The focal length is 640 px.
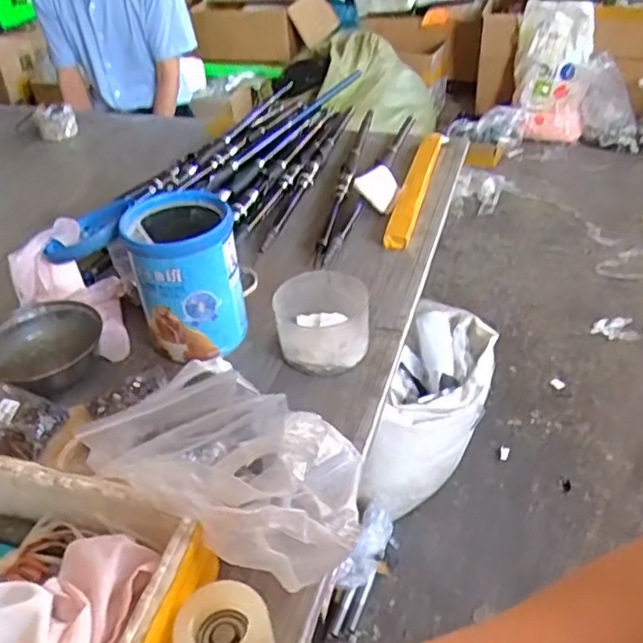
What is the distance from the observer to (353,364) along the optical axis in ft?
2.527

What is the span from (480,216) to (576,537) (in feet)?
4.864

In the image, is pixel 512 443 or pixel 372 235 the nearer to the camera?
pixel 372 235

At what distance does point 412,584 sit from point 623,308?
124.4 cm

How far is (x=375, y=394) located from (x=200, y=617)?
33.1cm

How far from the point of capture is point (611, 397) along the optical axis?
176.2 cm

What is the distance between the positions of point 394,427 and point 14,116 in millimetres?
1142

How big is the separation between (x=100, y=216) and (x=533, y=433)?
4.168 ft

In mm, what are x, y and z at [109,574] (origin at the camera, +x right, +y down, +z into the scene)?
(-155, 185, 467)

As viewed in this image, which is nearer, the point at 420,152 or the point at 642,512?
the point at 420,152

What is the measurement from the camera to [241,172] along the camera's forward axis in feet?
3.729

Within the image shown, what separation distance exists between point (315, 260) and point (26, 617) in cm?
63.1

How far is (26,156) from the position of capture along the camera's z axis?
1401mm

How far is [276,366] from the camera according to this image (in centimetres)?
77.8

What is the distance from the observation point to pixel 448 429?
1.306m

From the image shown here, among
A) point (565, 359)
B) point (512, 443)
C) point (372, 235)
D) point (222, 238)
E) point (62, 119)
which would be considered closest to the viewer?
point (222, 238)

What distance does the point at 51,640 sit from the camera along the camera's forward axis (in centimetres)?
40.4

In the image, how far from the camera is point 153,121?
1.440 meters

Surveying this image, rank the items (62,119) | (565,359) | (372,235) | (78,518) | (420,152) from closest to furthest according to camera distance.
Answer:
(78,518) < (372,235) < (420,152) < (62,119) < (565,359)

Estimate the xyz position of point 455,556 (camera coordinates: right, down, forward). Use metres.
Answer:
(0.295, 0.519, 1.411)

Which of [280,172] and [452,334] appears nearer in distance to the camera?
[280,172]

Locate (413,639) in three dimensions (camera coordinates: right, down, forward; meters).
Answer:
(0.184, 0.634, 1.273)

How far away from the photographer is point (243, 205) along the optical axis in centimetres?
106.3
